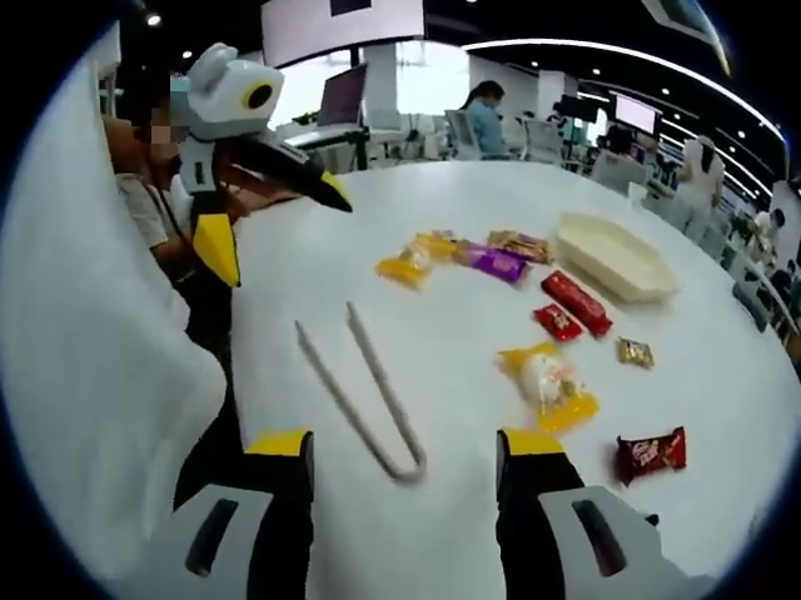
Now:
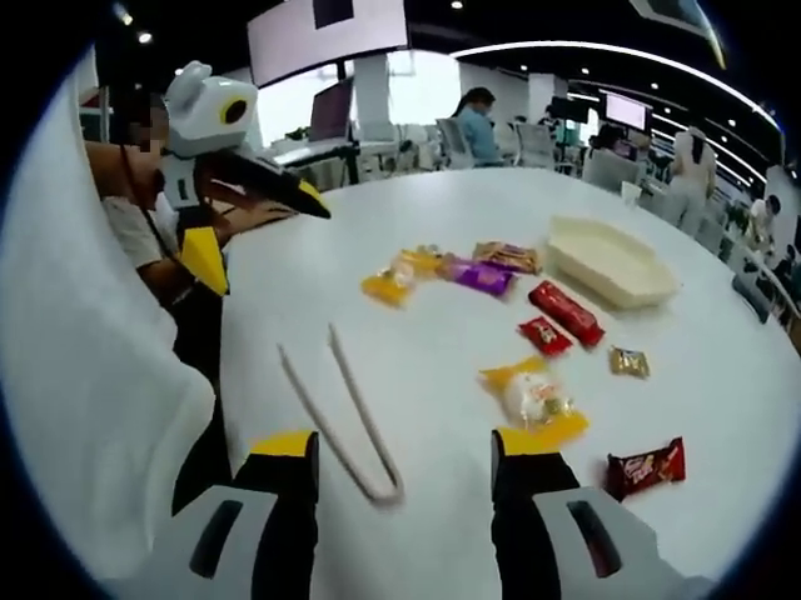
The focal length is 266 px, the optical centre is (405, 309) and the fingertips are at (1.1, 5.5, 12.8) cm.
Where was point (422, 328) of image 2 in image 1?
[439, 309]
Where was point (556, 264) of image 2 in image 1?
[566, 256]
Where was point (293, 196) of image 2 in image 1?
[314, 187]
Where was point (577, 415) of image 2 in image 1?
[589, 398]
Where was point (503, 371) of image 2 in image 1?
[519, 353]
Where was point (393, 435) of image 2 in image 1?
[415, 413]
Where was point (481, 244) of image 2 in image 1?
[495, 232]
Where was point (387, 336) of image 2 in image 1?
[405, 317]
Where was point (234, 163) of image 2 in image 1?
[256, 149]
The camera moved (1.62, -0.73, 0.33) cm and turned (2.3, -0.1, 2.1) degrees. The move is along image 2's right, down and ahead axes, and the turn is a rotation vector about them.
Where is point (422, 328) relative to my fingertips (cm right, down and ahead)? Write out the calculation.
Same point in image 1: (439, 309)
Lens distortion: small
Corrected for the turn = (439, 309) rotated by (-2.3, 0.1, -2.1) degrees = (440, 318)
Shift in x = 440 - 422 = 18 px
Pixels from centre = 440 - 405 = 35 px
Depth = (focal length * move right - pixels from centre * move ahead) / shift = (266 * 1.62 - 35 * 0.33) / 18 = (430.92 - 11.55) / 18 = 419.37 / 18 = 23.3 cm
Right of the camera = (x - centre x) * depth / focal length = (422 - 405) * 23.3 / 266 = 1.5 cm
Down from the camera = (y - centre y) * depth / focal length = (328 - 309) * 23.3 / 266 = 1.7 cm
From the fingertips = (right, down, depth) - fingertips = (1.5, 1.7, 23.3) - (1.1, 5.5, 12.8) = (0.4, -3.8, 10.5) cm
Would the fingertips close on that exact spot? no
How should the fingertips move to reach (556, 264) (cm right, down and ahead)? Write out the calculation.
Same point in image 1: (566, 256)
Lens distortion: too large to triangulate
Depth by eye: about 27.8 cm
Right of the camera: about 18.1 cm
Down from the camera: about -5.4 cm
From the fingertips = (right, down, depth) - fingertips = (18.1, -5.4, 27.8) - (1.1, 5.5, 12.8) = (17.0, -10.9, 15.0) cm
Would the fingertips close on that exact spot? no
